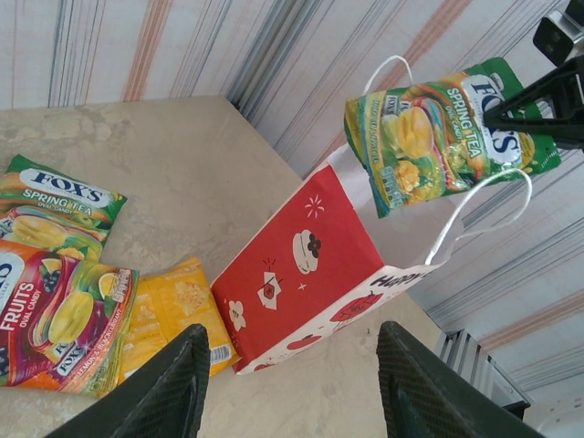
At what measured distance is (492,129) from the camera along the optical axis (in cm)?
32.5

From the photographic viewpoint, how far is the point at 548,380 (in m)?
0.701

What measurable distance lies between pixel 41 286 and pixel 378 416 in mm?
457

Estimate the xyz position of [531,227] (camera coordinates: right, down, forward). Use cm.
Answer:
(43.8, 2.0, 63.4)

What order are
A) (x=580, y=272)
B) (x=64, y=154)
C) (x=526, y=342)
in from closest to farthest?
1. (x=64, y=154)
2. (x=580, y=272)
3. (x=526, y=342)

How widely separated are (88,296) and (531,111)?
459 millimetres

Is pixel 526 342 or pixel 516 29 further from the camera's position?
pixel 526 342

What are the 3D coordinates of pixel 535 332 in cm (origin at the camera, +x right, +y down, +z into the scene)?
(48.1, 22.6, 68.5)

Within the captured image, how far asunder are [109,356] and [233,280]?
15.0cm

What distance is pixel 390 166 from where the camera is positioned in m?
0.336

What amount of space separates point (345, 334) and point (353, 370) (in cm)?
5.6

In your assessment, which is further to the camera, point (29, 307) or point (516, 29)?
point (516, 29)

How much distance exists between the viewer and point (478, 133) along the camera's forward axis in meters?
0.325

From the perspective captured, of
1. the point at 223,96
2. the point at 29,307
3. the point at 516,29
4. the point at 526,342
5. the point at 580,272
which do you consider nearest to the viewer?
the point at 29,307

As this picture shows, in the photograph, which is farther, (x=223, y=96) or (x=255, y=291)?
(x=223, y=96)

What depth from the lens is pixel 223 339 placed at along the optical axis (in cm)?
42.4

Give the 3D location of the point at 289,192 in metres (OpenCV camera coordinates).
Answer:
(0.003, -0.050, 0.731)

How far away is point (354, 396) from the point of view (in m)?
0.503

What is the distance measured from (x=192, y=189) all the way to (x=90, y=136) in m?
0.170

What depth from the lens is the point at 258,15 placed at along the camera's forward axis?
0.707 meters

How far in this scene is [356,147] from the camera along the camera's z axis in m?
0.365

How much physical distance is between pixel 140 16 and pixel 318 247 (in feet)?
1.508

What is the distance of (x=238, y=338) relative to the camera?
16.60 inches
